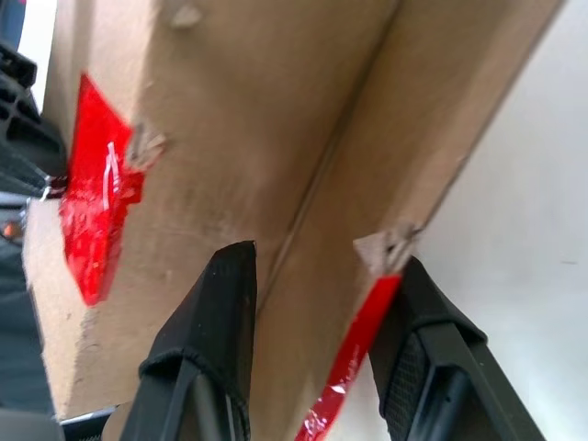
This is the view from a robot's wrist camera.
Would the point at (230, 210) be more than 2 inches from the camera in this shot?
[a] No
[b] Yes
[b]
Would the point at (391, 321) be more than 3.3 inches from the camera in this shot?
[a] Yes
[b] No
[b]
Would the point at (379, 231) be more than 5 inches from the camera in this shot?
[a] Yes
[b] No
[b]
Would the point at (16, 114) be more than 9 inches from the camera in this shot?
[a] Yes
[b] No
[b]
